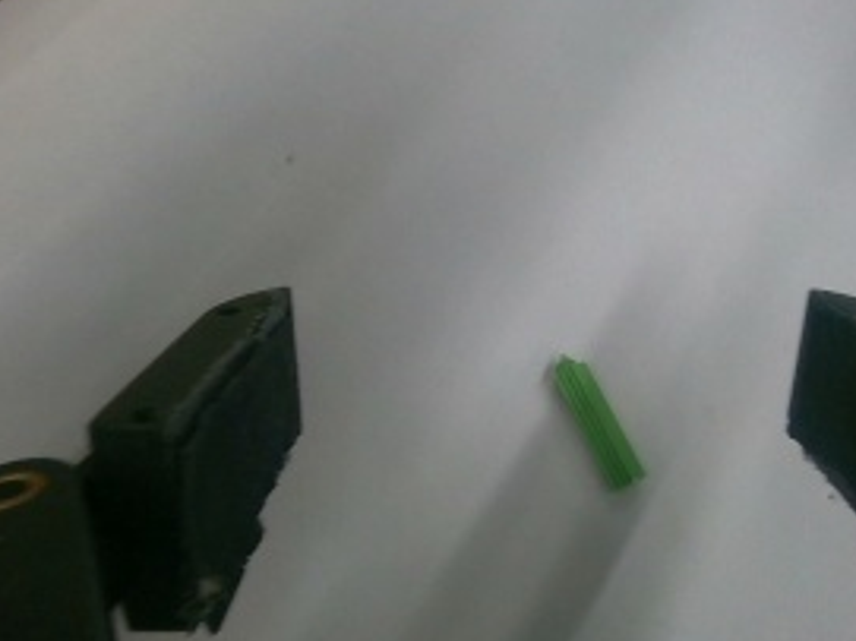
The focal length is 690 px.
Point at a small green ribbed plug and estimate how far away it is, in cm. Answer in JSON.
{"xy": [598, 424], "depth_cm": 13.0}
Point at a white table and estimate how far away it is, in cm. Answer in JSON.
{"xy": [481, 115], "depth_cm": 15.5}
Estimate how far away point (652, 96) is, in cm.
16.1
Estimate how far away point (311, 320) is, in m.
0.135
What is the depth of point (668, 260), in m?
0.147
